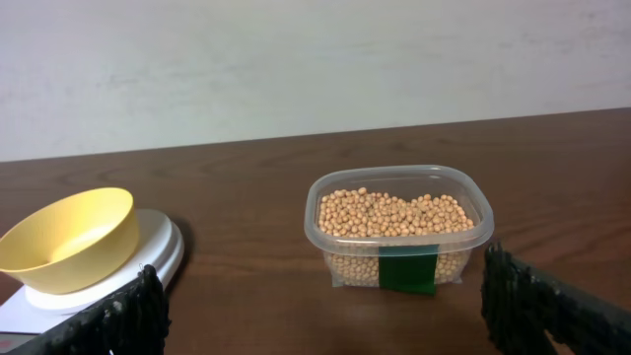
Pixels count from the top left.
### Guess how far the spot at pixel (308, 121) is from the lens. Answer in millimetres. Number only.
609

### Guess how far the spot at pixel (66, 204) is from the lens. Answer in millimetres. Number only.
340

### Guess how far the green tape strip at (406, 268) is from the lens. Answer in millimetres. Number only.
270

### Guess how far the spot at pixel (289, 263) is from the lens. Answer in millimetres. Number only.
338

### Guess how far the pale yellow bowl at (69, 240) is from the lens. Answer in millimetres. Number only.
338

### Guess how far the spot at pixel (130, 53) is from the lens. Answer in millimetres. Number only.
565

